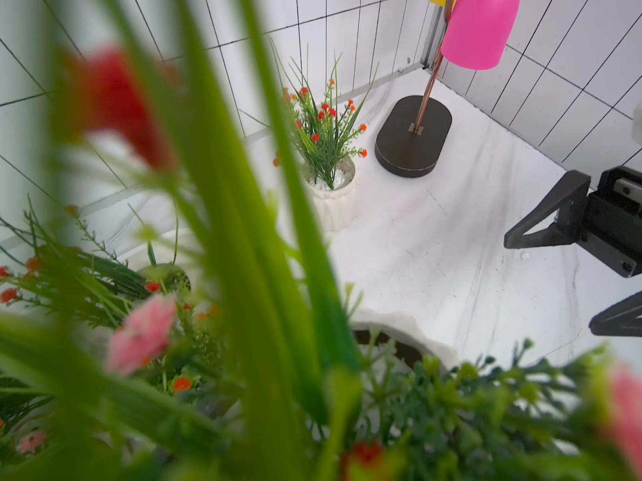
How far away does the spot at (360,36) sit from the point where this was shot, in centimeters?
53.0 cm.
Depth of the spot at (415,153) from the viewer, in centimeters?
The spot at (415,153) sits about 45.7 cm away.
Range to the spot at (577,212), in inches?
Around 8.2 in.
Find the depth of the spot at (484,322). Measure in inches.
Estimated at 13.2 in.
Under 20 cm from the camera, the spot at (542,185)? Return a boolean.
false
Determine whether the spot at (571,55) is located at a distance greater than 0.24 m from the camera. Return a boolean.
true
